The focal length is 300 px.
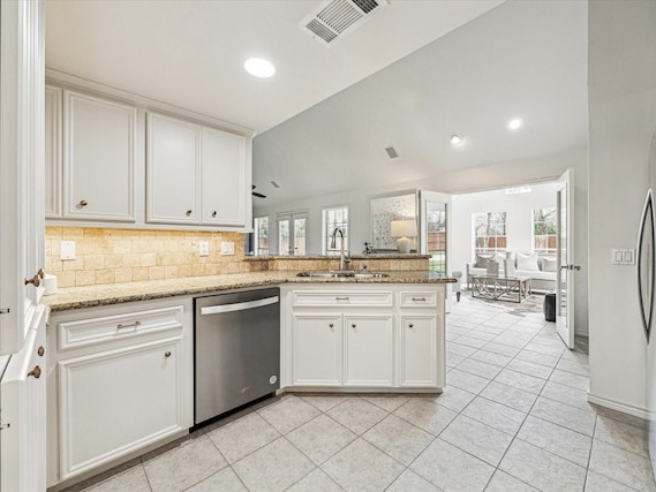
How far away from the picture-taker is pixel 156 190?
222 cm

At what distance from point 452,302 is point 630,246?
3801 millimetres

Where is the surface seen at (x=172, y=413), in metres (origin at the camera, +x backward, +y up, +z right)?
(-1.80, -0.97, -0.90)

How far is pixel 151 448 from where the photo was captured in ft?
5.80

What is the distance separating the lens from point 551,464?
1583 millimetres

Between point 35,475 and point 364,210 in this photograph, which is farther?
point 364,210

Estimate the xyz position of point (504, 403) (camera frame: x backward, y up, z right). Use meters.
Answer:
(-2.19, -1.16, 1.30)

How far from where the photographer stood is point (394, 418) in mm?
2030

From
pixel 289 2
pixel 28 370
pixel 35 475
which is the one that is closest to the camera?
pixel 28 370

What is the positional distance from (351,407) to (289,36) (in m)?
2.38

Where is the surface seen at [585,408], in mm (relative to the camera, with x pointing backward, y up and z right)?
(-2105, -1157, 1833)

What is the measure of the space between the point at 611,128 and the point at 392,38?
5.55 ft

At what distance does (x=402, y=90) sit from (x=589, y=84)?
7.49 ft

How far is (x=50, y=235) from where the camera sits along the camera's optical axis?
6.42 ft

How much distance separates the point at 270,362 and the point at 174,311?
780 mm

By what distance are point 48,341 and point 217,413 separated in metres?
1.01

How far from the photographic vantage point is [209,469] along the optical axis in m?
1.63

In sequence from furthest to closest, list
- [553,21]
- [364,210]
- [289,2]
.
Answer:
[364,210], [553,21], [289,2]

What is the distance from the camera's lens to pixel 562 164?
4.17 meters

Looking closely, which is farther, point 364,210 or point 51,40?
point 364,210

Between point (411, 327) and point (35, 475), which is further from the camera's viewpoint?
point (411, 327)

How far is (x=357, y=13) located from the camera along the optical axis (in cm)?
147

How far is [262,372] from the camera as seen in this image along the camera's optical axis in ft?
7.14
